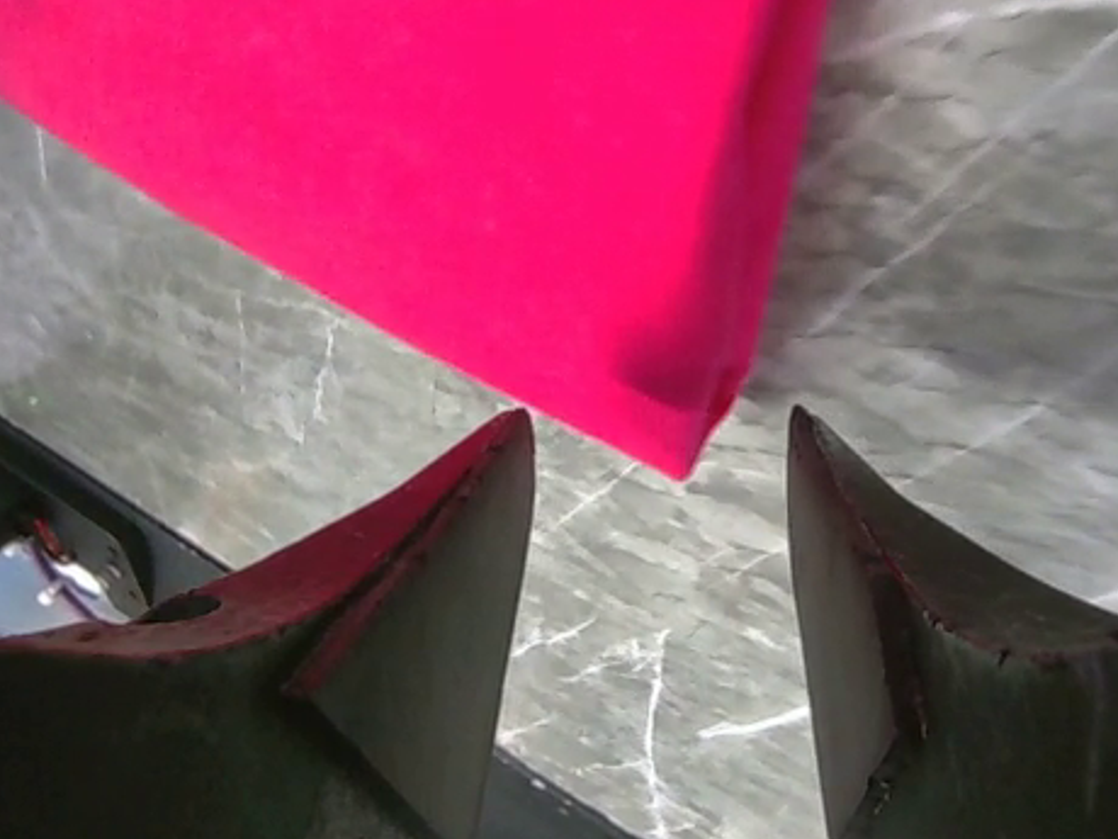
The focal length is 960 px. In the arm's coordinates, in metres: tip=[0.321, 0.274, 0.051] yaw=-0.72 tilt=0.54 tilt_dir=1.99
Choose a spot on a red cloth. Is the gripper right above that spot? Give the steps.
Red cloth: pixel (445, 15)
Spot straight below the gripper: (707, 369)
Gap right in the picture ≈ -0.045 m
Gap up in the picture ≈ 0.053 m
Picture right, in the arm's axes = (cos(yaw), sin(yaw)) = (cos(-0.72), sin(-0.72)) = (0.752, -0.659)
Picture up, in the arm's axes = (-sin(yaw), cos(yaw)) = (0.659, 0.752)
Move = gap right × picture right + gap up × picture up = -0.045 × (0.752, -0.659) + 0.053 × (0.659, 0.752) = (0.001, 0.070) m
Goal = tip + move = (0.321, 0.274) + (0.001, 0.070) = (0.322, 0.344) m
Distance to move = √(0.001² + 0.070²) = 0.070 m
Lined up (within 0.02 m)? 0.070 ≥ 0.02, so no
